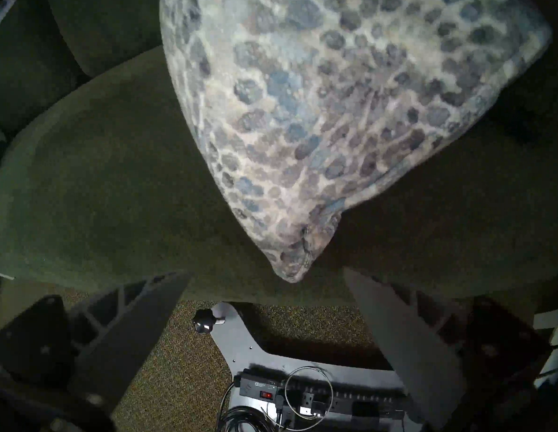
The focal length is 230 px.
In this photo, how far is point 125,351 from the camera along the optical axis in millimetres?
65

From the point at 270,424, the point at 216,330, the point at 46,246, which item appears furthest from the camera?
the point at 216,330

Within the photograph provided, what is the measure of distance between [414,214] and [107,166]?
0.385 meters

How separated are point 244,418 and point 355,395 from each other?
0.883 feet

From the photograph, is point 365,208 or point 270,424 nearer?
point 365,208

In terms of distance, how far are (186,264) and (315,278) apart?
13.9 cm

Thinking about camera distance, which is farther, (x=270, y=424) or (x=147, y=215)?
(x=270, y=424)

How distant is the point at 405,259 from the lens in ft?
0.627

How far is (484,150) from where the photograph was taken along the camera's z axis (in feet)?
0.569

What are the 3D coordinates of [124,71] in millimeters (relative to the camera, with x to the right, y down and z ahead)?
(-355, -334, 446)

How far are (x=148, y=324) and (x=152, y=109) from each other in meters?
0.352

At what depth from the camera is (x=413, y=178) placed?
0.613 ft

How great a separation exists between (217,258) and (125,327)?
169 mm

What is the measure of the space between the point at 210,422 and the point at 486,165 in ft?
2.911

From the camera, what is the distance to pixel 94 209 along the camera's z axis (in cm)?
27.9

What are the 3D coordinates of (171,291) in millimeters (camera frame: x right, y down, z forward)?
(-45, 32, 91)

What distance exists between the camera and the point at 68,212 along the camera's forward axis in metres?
0.293

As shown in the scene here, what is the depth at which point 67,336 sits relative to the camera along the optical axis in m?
0.048

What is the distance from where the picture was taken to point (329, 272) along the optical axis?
0.211 metres

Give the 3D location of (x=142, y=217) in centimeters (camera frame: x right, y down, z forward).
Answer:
(-16.1, 0.2, 25.5)

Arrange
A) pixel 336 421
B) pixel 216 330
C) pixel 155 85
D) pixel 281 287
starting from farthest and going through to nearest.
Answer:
pixel 216 330 → pixel 336 421 → pixel 155 85 → pixel 281 287

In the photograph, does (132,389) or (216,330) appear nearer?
(216,330)

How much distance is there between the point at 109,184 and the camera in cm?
28.4
